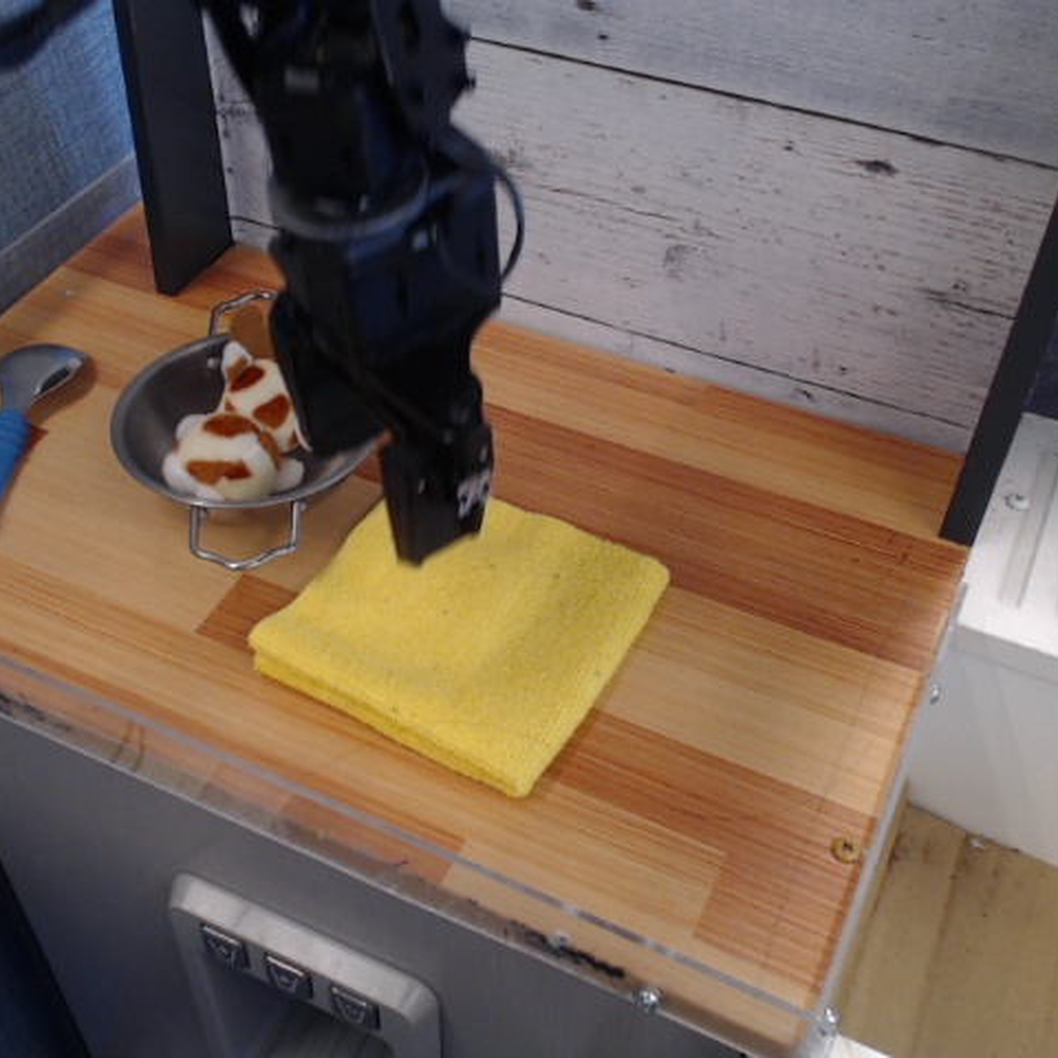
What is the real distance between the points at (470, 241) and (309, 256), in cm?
4.2
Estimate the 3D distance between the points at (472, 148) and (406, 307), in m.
0.04
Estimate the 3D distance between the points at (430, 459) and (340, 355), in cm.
3.8
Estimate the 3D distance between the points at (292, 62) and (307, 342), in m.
0.10
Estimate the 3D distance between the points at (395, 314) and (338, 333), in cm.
1.7
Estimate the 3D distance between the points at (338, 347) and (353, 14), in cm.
8.4
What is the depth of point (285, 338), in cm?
38.8
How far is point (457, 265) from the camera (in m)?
0.35
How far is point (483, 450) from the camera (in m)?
0.36
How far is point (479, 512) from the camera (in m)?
0.38
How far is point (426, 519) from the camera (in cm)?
36.6
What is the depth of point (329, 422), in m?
0.42
